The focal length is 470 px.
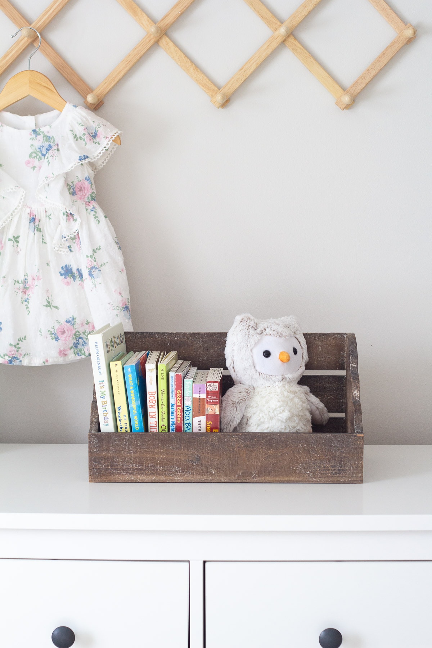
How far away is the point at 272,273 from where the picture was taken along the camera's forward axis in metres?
1.24

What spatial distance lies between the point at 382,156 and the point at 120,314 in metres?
0.77

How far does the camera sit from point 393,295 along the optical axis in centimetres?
124

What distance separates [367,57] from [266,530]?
44.0 inches

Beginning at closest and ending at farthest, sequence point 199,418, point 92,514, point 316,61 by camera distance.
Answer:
1. point 92,514
2. point 199,418
3. point 316,61

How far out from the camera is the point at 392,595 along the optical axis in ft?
2.49

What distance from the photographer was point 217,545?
29.7 inches

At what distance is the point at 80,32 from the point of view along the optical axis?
117 cm

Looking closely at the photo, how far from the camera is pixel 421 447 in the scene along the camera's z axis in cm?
111

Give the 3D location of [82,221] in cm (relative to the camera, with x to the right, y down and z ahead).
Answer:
(-31, -24, 111)

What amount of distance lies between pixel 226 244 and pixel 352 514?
2.41 feet

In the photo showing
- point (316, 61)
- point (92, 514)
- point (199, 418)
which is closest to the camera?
point (92, 514)

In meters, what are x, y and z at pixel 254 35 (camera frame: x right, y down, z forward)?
(0.10, -0.72, 1.17)

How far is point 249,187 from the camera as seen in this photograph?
1.21 metres

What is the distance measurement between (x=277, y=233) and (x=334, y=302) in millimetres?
236

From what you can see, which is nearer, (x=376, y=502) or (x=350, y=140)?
(x=376, y=502)

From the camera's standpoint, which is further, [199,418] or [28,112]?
[28,112]

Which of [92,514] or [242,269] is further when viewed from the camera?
[242,269]

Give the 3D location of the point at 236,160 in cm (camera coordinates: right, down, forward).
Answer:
(5, -42, 121)

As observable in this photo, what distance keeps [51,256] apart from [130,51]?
0.54 m

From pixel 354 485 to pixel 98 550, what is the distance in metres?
0.46

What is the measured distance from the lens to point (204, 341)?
105cm

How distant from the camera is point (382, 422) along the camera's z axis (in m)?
1.25
